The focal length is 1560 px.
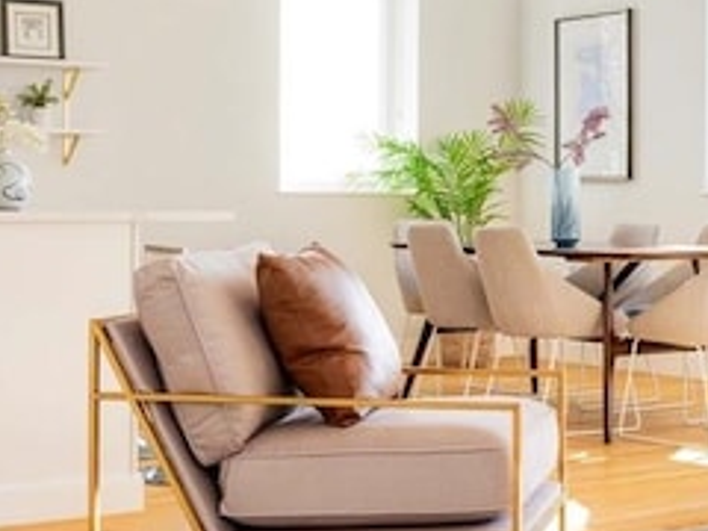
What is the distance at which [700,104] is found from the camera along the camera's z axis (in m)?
7.89

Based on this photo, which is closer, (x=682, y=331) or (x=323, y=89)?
(x=682, y=331)

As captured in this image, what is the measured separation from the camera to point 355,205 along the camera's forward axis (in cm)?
866

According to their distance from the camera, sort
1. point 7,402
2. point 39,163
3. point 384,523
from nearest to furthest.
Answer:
point 384,523 → point 7,402 → point 39,163

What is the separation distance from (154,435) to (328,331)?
37 centimetres

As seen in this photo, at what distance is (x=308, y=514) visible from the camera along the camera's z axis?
275 centimetres

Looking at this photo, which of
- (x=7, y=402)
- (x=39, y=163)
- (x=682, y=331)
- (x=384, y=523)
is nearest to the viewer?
(x=384, y=523)

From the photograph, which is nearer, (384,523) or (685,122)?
(384,523)

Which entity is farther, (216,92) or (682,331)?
(216,92)

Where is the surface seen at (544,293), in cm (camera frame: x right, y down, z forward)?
(72, 11, 588)

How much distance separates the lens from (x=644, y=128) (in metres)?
8.26

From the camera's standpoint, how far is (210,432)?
281 cm

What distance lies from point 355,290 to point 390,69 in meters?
5.86

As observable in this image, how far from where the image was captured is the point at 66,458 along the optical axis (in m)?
4.51

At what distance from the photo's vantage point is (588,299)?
19.8 ft

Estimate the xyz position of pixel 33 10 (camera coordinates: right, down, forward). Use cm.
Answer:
(-154, -123, 758)

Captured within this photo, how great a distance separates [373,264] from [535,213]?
1.08 metres

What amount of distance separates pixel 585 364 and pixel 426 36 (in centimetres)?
207

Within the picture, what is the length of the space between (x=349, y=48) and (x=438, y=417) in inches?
239

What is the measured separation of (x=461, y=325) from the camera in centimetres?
632

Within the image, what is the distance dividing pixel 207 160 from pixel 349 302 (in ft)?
16.9

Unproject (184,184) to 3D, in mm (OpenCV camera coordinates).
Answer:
(-874, -421, 8110)

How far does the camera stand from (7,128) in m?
4.77
